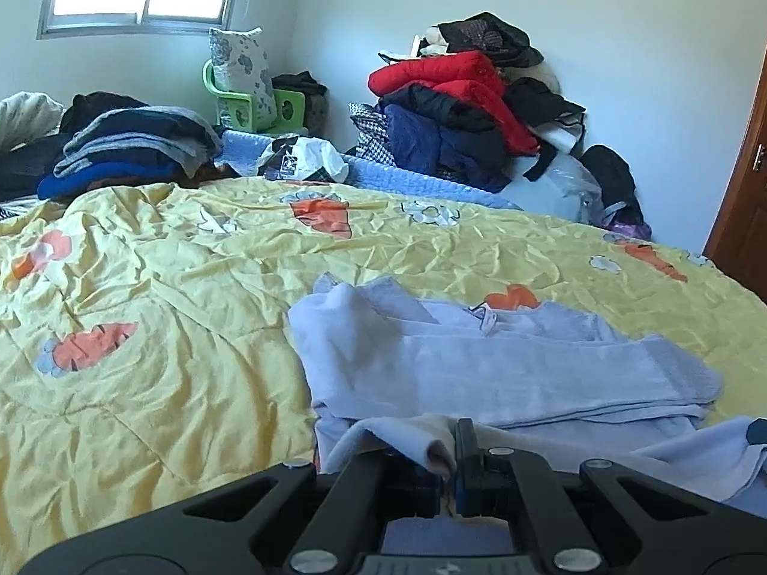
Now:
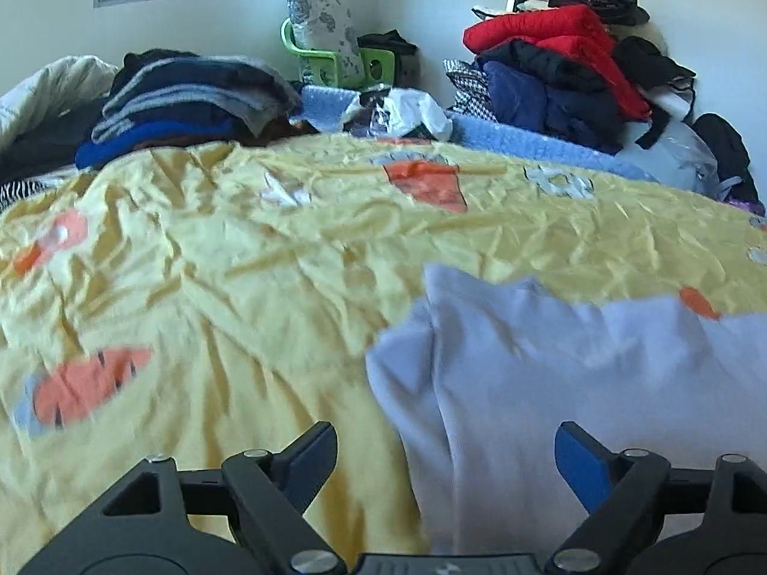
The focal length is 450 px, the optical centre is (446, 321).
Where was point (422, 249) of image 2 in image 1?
[316, 262]
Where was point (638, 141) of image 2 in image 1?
[526, 174]
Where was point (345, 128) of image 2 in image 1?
[260, 171]
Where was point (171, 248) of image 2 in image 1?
[139, 261]
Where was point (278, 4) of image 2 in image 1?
[202, 45]
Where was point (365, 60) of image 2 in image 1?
[278, 101]
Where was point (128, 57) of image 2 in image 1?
[77, 98]
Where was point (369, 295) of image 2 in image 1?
[279, 291]
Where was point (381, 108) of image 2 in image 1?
[290, 154]
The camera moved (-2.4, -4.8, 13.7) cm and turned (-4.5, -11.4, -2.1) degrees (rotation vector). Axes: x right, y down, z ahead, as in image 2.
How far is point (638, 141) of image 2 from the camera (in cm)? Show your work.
Match in image 1: (526, 174)
Lens distortion: too large to triangulate
Depth ~ 142.2 cm
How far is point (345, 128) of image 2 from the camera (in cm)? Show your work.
Match in image 1: (260, 171)
Lens distortion: too large to triangulate
Depth ~ 66.3 cm
